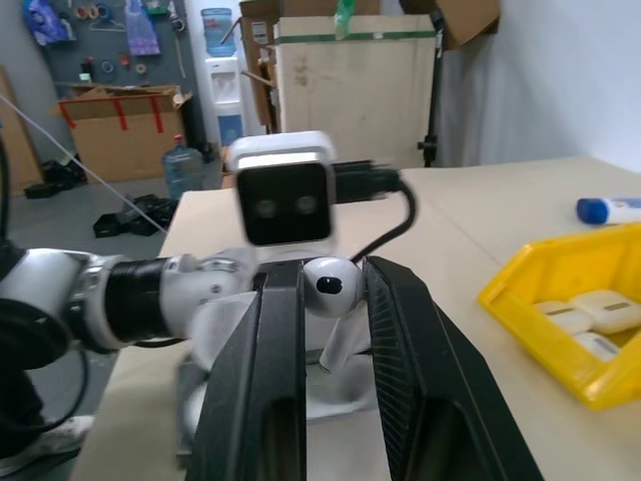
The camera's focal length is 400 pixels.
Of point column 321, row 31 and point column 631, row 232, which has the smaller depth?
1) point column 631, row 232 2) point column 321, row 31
1)

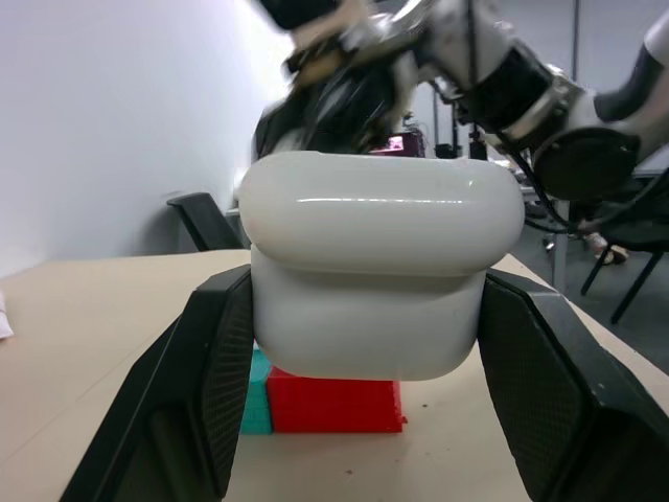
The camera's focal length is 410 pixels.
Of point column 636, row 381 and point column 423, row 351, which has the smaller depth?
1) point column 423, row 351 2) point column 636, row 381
2)

